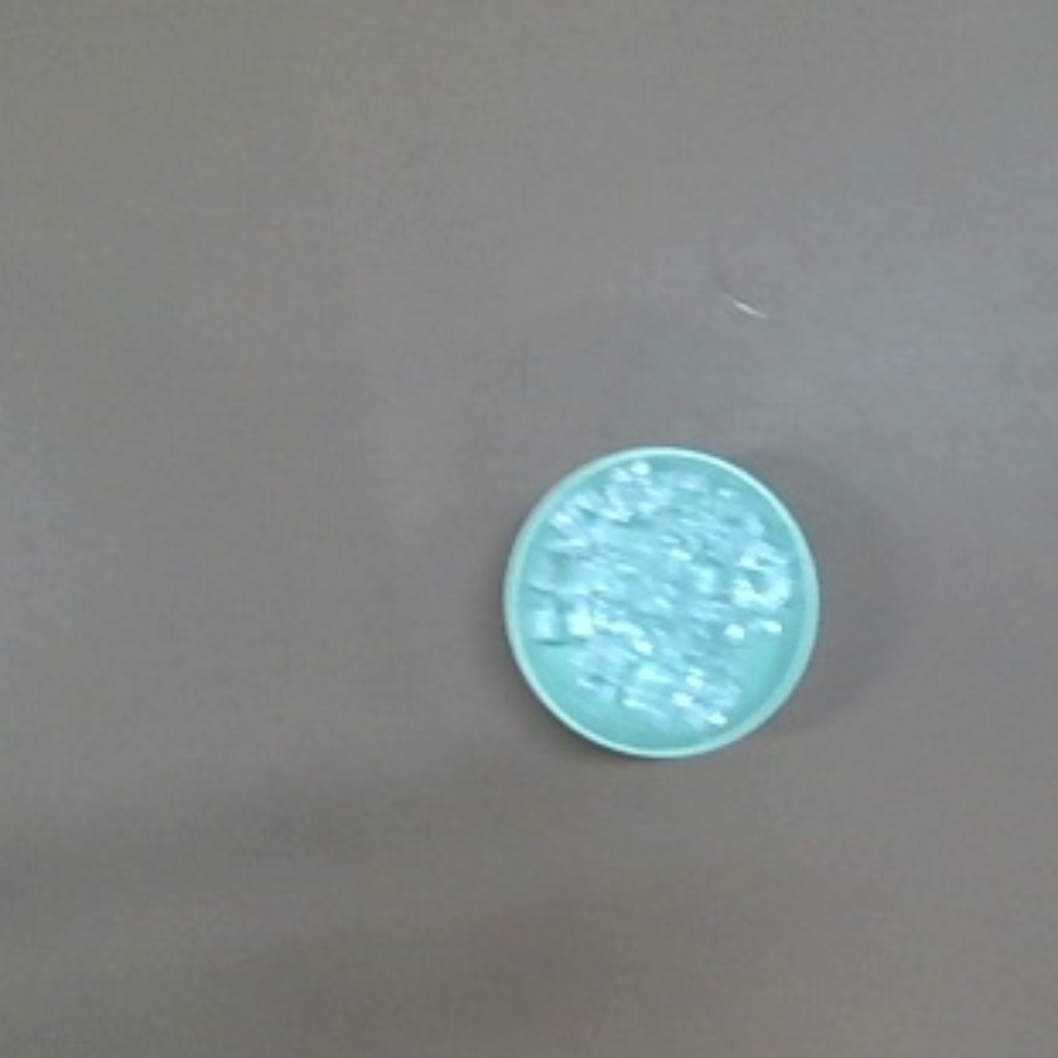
Does a 200 millimeters opening suffice to grasp the ice at (660,605) across its width? Yes.
Estimate the distance from the camera to the ice at (660,605). Tell me briefly. I'd say 597 millimeters.
